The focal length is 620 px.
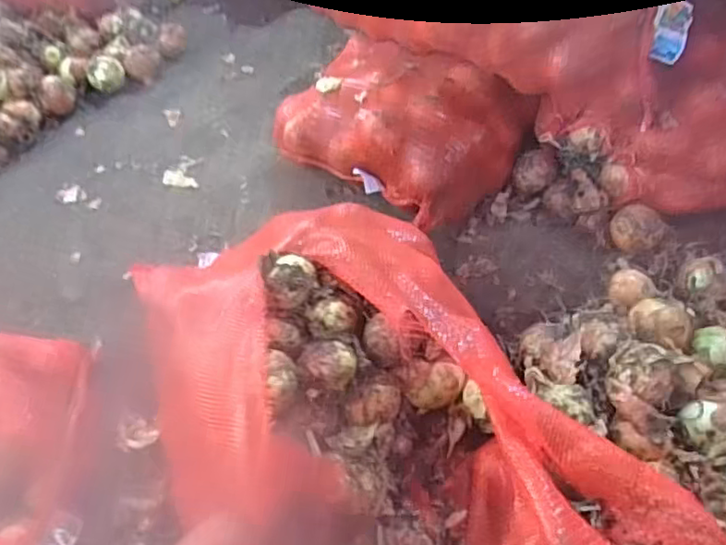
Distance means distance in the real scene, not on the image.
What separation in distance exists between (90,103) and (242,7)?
0.47m

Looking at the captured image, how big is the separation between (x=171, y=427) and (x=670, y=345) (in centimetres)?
65.2

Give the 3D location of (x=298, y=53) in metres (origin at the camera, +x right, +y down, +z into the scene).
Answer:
(-0.154, -0.527, 1.481)

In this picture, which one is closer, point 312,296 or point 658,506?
point 658,506

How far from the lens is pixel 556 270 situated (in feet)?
3.29

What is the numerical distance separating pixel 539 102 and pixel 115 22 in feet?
3.50

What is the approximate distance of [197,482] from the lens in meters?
0.68

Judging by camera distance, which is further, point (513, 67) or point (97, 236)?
point (97, 236)

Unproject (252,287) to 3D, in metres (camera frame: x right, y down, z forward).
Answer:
(-0.146, 0.020, 0.815)

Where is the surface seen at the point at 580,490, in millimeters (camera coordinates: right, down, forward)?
(243, 244, 690)

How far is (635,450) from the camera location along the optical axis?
0.76m

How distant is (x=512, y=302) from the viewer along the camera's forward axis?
0.97 meters

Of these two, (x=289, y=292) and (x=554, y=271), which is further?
(x=554, y=271)

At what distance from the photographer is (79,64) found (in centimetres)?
139.9

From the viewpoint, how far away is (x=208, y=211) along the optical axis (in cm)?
118.2

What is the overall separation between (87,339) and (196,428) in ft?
1.35

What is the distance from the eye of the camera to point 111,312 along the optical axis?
41.36 inches

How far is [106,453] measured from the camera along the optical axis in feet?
2.86

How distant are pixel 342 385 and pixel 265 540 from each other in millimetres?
205

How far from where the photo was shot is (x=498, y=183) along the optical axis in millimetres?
1085

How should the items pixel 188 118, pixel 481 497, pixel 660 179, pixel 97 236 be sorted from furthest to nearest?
pixel 188 118 → pixel 97 236 → pixel 660 179 → pixel 481 497

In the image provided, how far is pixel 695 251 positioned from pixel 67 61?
134.5 centimetres

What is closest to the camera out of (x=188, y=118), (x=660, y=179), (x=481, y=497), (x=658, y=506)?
(x=658, y=506)
